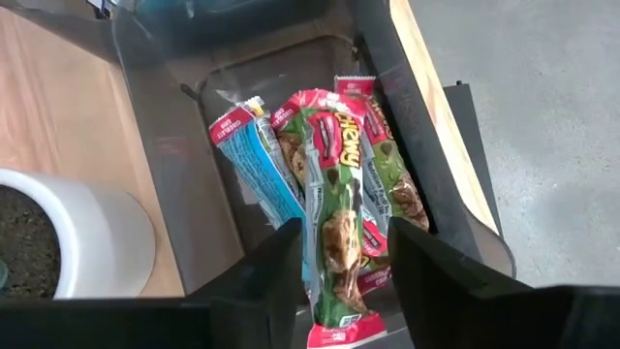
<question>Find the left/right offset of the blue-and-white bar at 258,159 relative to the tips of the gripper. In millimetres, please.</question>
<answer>43 mm left, roughly.</answer>
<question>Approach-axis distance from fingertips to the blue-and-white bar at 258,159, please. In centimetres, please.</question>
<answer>Estimated 8.1 cm.</answer>
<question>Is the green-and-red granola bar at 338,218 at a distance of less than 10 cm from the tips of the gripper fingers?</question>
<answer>yes</answer>
